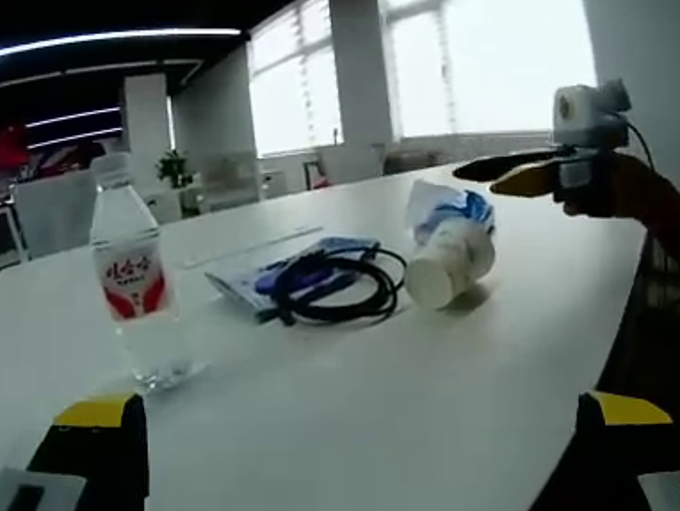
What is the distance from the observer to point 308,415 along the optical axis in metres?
0.23

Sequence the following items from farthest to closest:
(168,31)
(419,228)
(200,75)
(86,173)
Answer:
(200,75)
(168,31)
(86,173)
(419,228)

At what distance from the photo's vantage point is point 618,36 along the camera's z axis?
1516 mm

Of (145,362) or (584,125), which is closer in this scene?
(145,362)

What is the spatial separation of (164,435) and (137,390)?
6.9cm

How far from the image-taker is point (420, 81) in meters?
2.83

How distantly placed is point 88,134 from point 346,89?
4686 millimetres

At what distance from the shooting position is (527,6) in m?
1.92

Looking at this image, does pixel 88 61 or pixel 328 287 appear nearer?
pixel 328 287

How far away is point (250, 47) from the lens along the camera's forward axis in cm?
455.8

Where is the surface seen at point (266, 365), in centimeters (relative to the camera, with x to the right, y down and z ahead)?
(-6.0, 8.8, 28.9)

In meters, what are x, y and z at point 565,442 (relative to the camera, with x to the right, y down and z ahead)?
(0.117, 0.104, 0.158)

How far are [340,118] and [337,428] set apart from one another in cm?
367.7

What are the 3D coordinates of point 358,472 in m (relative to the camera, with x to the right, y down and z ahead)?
(0.007, 0.114, 0.174)

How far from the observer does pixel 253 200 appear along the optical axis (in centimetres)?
293.8

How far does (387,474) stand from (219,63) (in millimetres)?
6112

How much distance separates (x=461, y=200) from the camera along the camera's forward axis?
566mm

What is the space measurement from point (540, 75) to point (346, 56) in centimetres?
192.7

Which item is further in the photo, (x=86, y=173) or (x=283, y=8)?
(x=283, y=8)

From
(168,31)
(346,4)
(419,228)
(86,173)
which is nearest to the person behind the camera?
(419,228)

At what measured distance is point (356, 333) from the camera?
1.062 feet

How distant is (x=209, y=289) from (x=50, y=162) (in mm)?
6369

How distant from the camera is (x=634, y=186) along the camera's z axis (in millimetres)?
282
